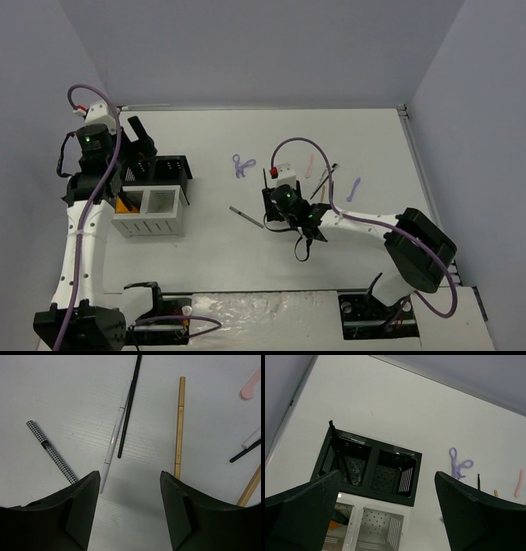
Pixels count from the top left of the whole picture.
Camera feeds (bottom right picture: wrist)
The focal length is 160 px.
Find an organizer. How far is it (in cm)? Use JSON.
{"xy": [373, 442], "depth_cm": 30.0}
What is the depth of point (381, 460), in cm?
37.3
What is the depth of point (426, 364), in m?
0.53
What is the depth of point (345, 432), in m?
0.29
